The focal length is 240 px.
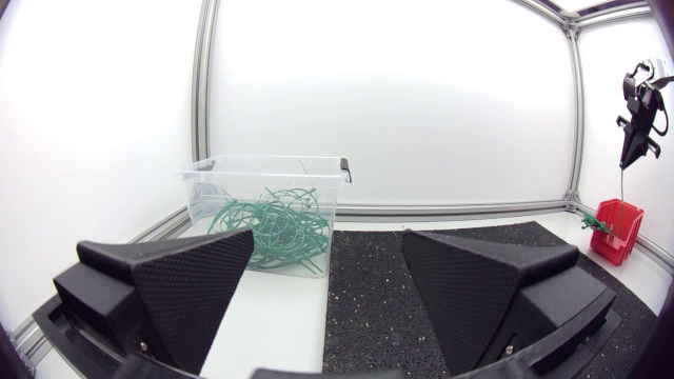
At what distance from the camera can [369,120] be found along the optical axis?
596 mm

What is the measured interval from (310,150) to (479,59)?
22.35 inches

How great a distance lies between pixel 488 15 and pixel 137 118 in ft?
3.199

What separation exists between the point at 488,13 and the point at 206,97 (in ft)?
2.926

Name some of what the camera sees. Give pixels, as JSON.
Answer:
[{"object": "red box", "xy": [617, 228]}, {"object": "bin", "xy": [263, 166]}]

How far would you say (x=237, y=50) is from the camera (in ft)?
1.859

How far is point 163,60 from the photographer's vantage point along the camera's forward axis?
0.407 meters

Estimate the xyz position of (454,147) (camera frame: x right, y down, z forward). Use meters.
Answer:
(0.356, -0.067, 0.600)

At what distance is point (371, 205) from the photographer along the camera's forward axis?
2.014 ft

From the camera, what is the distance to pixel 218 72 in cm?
58.1

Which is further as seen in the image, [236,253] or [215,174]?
[215,174]

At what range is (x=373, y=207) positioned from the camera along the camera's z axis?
602 mm

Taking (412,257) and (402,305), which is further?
(402,305)

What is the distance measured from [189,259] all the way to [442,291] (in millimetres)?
86

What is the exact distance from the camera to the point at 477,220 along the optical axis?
58.3 centimetres

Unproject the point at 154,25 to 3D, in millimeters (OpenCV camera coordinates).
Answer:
(-371, -313, 338)

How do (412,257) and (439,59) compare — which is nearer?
(412,257)

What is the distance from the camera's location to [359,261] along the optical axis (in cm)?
39.3
